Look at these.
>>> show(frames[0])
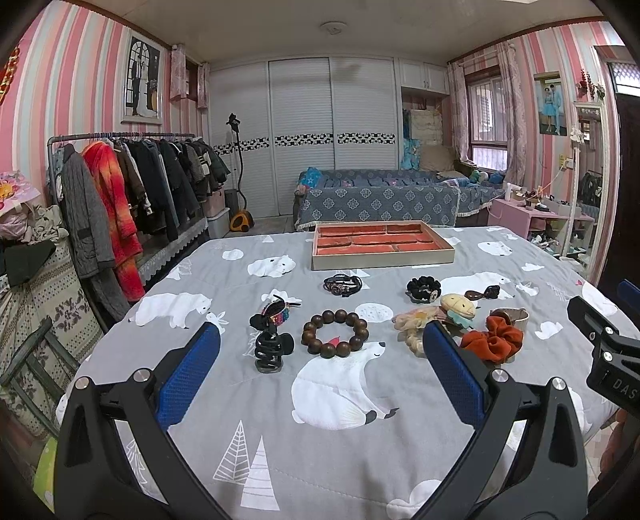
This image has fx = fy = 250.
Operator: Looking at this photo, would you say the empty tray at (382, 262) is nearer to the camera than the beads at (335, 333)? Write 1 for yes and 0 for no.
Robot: 0
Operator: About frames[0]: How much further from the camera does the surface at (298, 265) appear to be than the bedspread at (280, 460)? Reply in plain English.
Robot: Looks like 0.386 metres.
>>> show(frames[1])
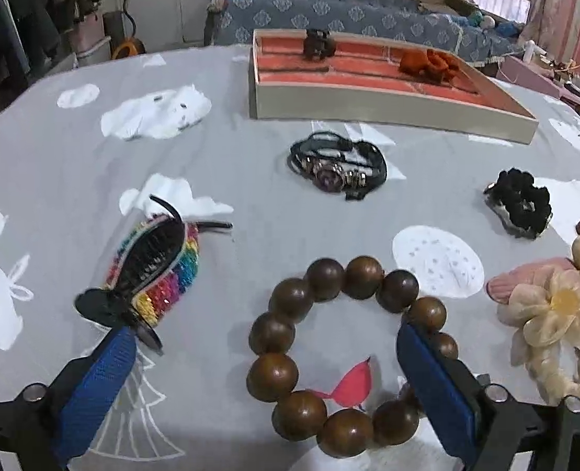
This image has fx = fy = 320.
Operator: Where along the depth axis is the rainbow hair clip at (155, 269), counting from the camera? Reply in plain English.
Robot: The camera is 0.136 metres from the rainbow hair clip at (155, 269).
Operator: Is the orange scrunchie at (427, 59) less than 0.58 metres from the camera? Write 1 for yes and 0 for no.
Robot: 1
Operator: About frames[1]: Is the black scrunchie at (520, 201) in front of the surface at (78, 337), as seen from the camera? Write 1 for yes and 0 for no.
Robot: 0
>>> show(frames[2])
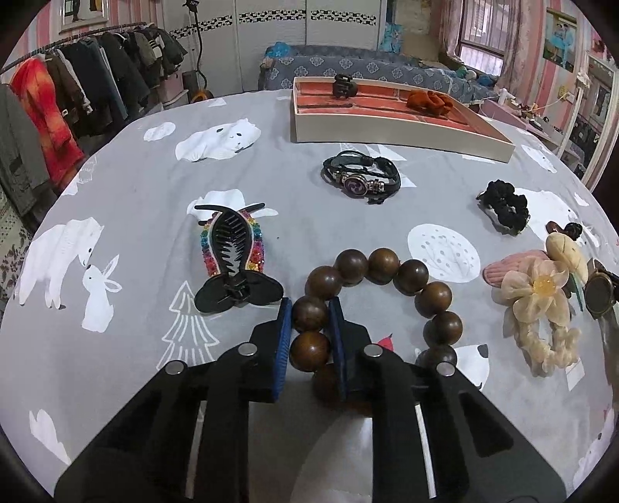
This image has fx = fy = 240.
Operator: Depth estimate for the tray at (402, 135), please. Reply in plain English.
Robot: Its depth is about 0.242 metres.
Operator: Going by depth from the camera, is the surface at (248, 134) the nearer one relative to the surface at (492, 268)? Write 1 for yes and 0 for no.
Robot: 0
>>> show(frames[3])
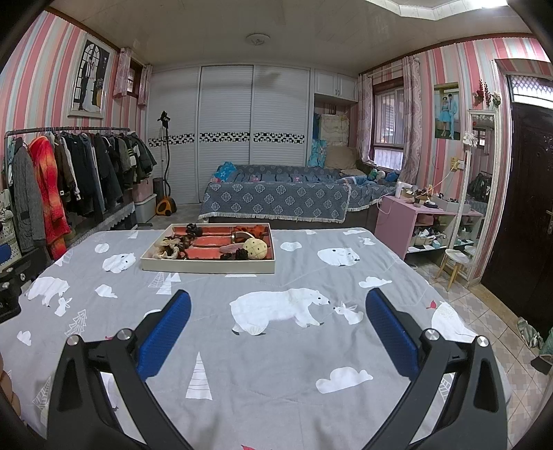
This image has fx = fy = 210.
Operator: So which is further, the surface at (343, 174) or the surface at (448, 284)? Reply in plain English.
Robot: I think the surface at (343, 174).
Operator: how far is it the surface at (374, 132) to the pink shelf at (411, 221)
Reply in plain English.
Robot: ~2.397 metres
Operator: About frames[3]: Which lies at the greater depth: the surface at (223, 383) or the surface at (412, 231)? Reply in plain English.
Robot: The surface at (412, 231), I'd say.
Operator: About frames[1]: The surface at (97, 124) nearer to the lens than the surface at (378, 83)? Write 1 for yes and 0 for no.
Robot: 1
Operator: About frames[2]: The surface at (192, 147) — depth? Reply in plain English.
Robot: 0.249 metres.
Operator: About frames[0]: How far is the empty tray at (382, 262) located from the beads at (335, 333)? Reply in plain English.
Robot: roughly 0.234 metres
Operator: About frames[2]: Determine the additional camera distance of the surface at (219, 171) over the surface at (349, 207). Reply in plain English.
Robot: Roughly 0.032 metres farther from the camera.
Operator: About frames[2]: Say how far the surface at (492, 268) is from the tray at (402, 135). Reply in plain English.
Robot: 0.181 metres or so.
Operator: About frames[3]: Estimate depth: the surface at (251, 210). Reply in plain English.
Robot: 1.782 metres, roughly.
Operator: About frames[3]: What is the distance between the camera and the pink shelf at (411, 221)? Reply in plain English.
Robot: It's about 1.546 metres away.
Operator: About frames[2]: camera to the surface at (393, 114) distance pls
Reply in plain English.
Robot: It's about 0.324 metres away.
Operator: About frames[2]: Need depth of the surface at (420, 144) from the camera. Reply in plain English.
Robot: Maybe 0.250 metres.
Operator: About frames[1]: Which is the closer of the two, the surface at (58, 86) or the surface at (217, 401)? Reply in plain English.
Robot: The surface at (217, 401) sits closer.
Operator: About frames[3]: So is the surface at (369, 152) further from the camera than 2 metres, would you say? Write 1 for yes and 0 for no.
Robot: 1
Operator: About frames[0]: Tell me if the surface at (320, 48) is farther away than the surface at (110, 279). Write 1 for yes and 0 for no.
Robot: 1
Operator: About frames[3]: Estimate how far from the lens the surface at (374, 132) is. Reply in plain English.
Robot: The surface at (374, 132) sits about 3.220 metres away.
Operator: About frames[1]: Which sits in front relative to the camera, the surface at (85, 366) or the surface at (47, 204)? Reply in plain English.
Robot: It looks like the surface at (85, 366) is nearer.
